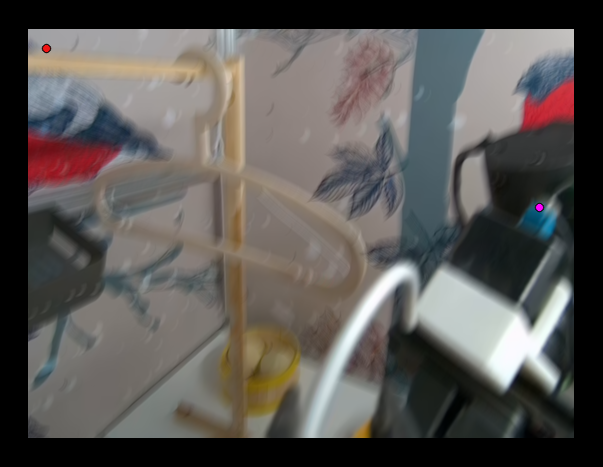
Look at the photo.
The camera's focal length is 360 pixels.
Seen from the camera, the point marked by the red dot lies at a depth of 52.1cm.
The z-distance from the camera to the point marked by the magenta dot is 16.4cm.
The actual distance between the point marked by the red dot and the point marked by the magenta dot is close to 63.9cm.
